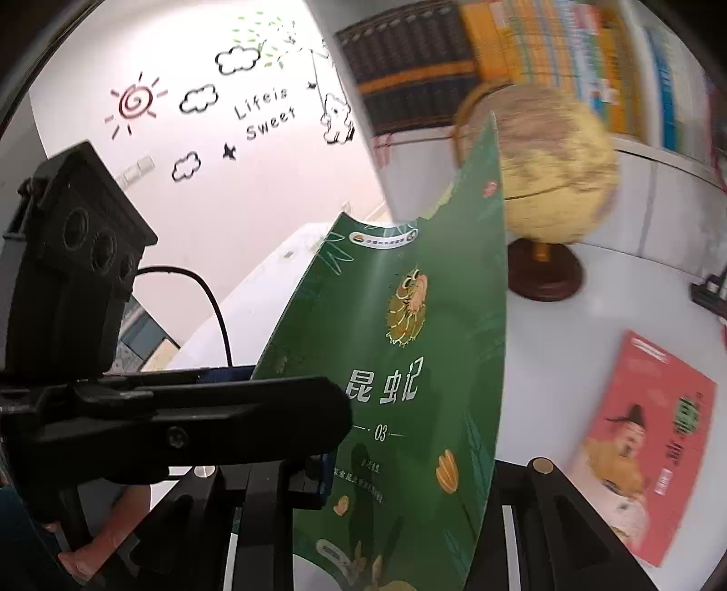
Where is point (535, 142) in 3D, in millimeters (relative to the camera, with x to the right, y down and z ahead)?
(146, -154, 172)

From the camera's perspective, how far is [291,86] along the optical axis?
1.29m

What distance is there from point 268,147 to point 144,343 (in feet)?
4.24

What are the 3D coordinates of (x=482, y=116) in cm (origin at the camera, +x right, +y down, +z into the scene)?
(11.8, -21.1, 21.2)

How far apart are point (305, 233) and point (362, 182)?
1.59 metres

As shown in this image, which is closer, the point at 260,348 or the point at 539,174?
the point at 539,174

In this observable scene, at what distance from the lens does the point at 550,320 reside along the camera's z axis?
28.9cm

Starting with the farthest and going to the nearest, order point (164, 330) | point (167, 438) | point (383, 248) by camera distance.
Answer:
point (164, 330), point (383, 248), point (167, 438)

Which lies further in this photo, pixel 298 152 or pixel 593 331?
pixel 298 152

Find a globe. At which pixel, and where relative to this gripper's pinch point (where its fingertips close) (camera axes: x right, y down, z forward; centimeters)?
(555, 168), offset (16.1, -16.8, 4.4)

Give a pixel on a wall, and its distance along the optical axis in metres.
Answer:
(205, 114), 0.974 metres

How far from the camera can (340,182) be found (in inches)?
72.96

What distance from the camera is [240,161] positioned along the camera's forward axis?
124.3 cm

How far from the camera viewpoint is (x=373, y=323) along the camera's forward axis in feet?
0.52

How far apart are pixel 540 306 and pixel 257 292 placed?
1.755 ft

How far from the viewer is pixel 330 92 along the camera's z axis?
60.14 inches

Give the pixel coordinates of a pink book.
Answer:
[650,450]

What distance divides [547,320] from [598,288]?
0.355ft

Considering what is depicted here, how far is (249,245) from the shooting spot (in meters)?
1.45

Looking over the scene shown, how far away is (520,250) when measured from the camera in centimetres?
36.0
